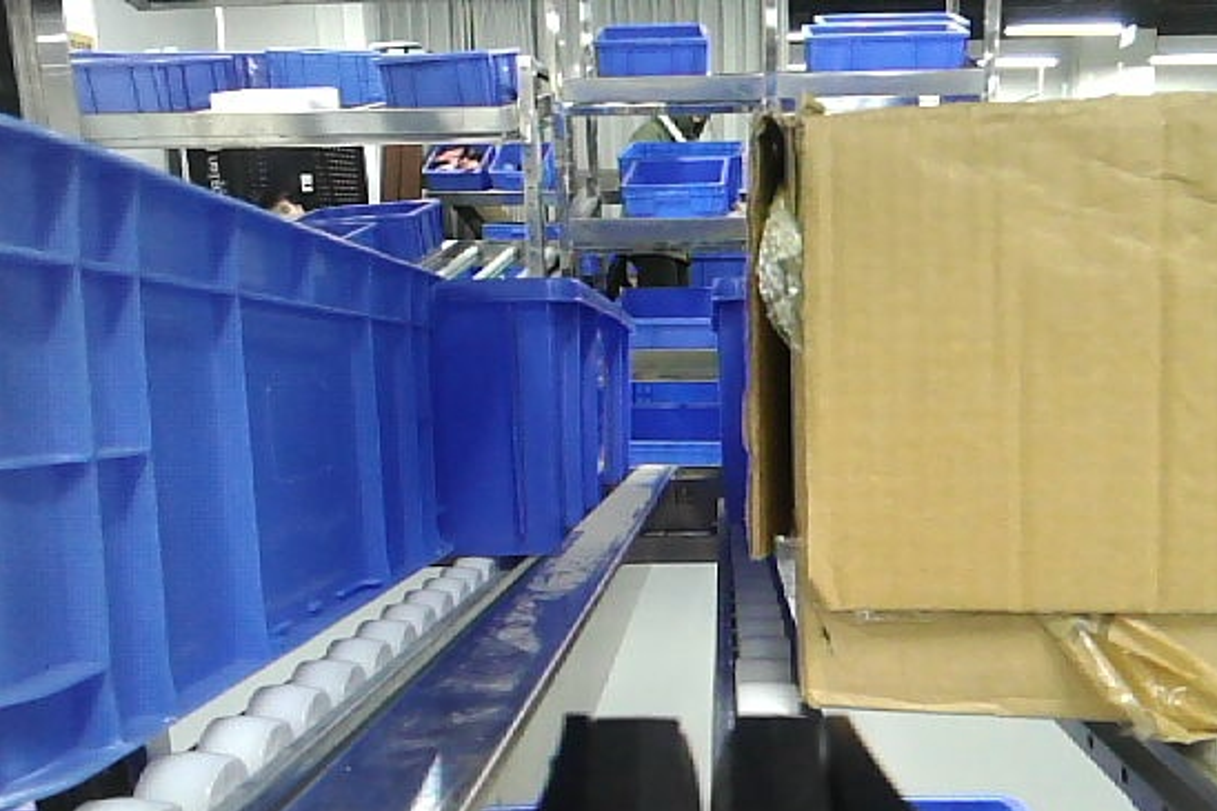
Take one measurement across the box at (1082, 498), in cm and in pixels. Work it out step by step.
True size ≈ 18.7 cm
Edges: (1082, 103), (1082, 716)
Apparent size = 716 − 103 = 613 px
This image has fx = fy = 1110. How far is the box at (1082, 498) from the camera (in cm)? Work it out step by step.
Depth = focal length × true size ÷ apparent size = 1110 × 18.7 ÷ 613 = 33.9 cm
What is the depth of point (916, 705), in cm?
36.4
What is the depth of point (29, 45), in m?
0.840
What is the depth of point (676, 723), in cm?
11.1
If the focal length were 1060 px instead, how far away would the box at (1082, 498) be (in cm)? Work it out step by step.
Depth = focal length × true size ÷ apparent size = 1060 × 18.7 ÷ 613 = 32.3 cm
